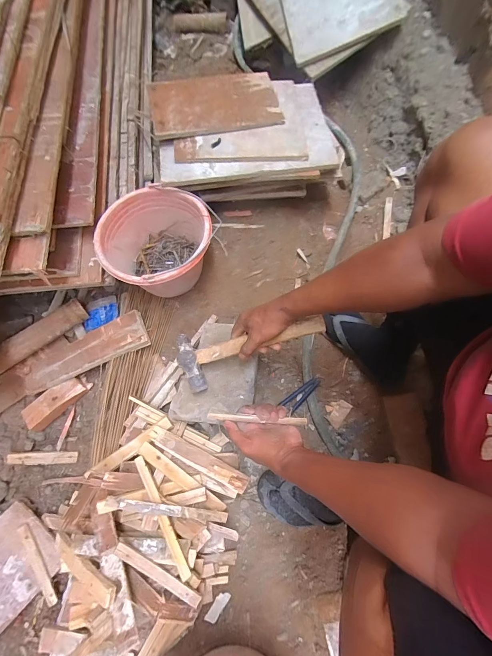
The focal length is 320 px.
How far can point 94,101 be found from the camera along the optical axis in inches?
30.25

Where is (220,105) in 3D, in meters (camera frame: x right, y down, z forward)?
(-0.063, -0.545, 0.772)

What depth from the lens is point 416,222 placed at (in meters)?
0.467

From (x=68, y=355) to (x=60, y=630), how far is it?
0.522 meters

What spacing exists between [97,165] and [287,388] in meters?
0.683

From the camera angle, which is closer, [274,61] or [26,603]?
[26,603]

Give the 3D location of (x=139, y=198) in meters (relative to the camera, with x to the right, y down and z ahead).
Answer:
(-0.246, -0.300, 0.730)

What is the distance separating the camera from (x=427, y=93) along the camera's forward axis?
0.858 meters

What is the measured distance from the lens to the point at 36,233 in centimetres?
58.7

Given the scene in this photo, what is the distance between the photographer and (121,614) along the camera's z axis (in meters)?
0.463

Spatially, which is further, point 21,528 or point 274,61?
point 274,61

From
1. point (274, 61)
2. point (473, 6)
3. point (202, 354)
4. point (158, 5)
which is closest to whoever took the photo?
point (202, 354)

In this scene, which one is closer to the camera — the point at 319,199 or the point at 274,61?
the point at 319,199

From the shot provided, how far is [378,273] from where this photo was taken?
0.380m

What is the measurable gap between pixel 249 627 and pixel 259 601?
4.1 centimetres

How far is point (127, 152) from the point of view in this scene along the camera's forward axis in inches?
33.86

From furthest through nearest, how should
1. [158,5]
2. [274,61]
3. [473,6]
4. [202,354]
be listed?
1. [158,5]
2. [274,61]
3. [473,6]
4. [202,354]

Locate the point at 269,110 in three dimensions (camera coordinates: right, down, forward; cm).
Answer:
(5.7, -54.1, 78.2)

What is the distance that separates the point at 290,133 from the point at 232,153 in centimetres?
15.0

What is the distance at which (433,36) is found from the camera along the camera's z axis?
2.748 feet

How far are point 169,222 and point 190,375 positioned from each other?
1.378 ft

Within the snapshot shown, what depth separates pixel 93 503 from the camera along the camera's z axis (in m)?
0.568

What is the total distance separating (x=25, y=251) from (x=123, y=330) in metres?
0.249
